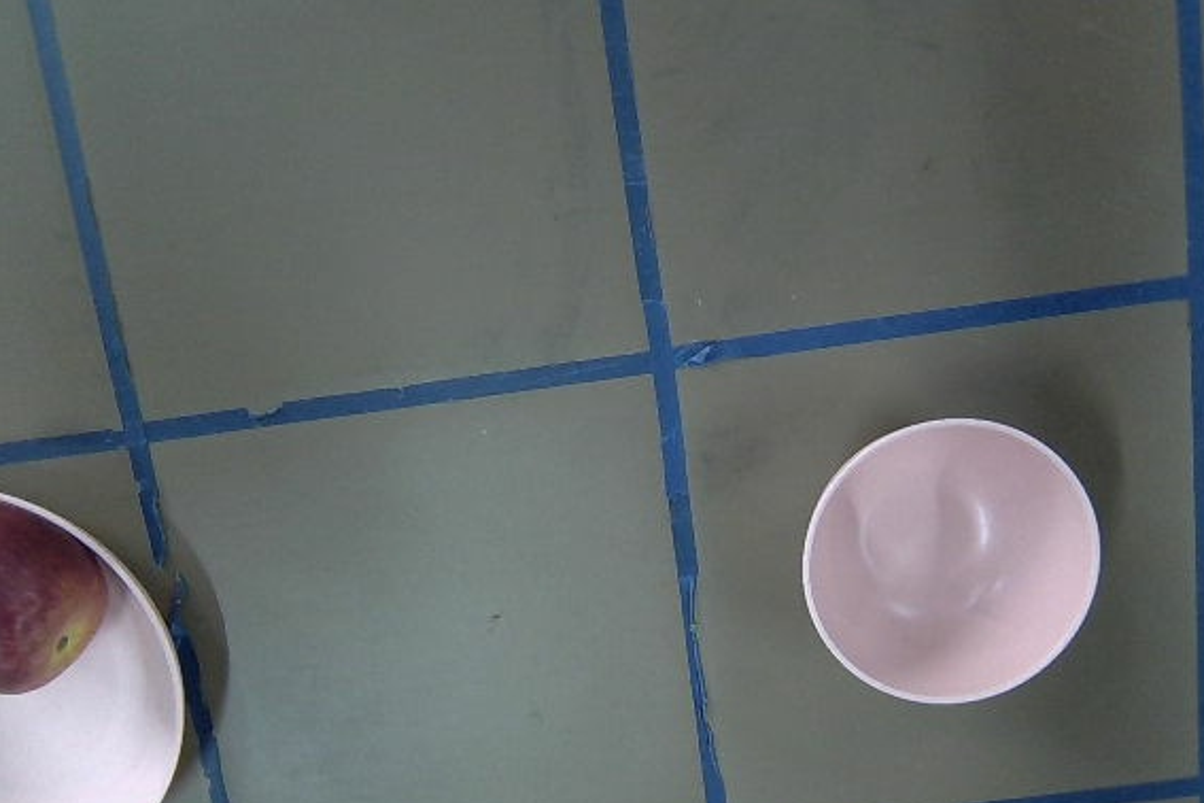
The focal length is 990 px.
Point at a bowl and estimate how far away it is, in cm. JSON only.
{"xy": [952, 544], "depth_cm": 44.6}
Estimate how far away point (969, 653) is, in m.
0.431
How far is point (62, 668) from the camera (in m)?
0.426
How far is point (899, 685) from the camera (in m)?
0.412
